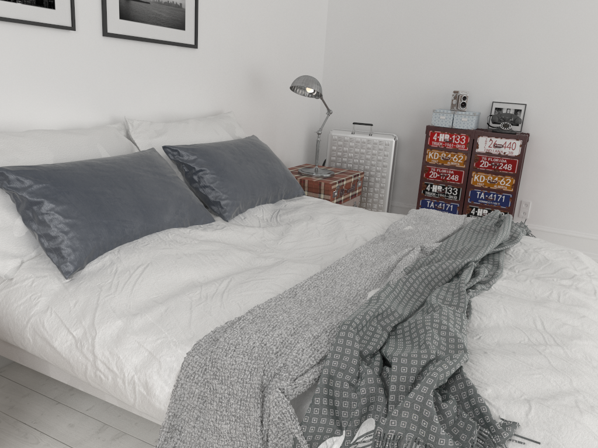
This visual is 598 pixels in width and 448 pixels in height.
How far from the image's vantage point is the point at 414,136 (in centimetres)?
450

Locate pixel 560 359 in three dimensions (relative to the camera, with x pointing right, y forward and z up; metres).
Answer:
(0.73, 1.45, -0.38)

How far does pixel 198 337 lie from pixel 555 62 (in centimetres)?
364

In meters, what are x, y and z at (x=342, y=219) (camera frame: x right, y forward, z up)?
(0.21, 2.55, 0.02)

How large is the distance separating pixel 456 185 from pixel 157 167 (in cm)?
268

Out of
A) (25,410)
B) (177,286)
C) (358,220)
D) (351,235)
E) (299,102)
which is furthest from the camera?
(299,102)

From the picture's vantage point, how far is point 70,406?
75.5 inches

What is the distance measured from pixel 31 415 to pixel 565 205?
3.87m

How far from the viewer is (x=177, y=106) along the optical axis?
3051 millimetres

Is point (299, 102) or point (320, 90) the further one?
point (299, 102)

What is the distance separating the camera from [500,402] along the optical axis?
1201mm

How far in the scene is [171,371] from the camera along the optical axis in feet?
4.62

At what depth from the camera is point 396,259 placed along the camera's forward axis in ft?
6.53

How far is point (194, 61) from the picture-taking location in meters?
3.11

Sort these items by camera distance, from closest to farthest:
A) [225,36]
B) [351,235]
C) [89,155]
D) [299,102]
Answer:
1. [89,155]
2. [351,235]
3. [225,36]
4. [299,102]

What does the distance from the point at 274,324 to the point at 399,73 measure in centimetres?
354

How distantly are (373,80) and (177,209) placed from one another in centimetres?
293

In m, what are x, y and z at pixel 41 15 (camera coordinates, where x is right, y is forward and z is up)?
(-1.08, 2.17, 0.88)

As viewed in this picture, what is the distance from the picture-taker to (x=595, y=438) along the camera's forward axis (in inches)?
45.1

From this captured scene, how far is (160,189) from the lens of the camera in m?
2.12

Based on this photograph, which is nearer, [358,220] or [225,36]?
[358,220]

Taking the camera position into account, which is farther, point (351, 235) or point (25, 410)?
point (351, 235)

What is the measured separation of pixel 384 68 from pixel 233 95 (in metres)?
1.59
